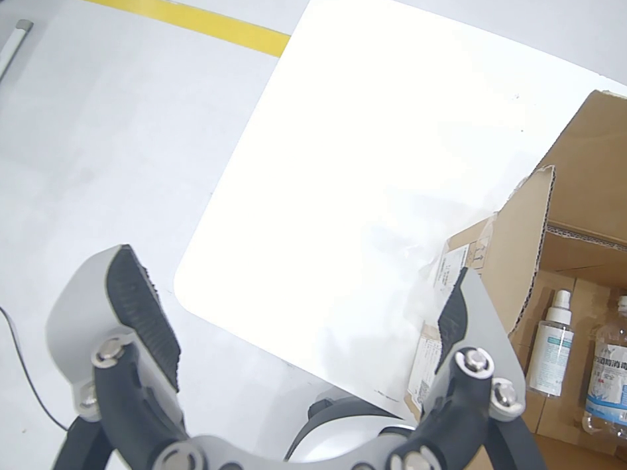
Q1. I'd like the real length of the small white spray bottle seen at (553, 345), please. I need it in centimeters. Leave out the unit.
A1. 13.6

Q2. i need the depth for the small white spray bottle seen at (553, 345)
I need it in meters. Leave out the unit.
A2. 0.388

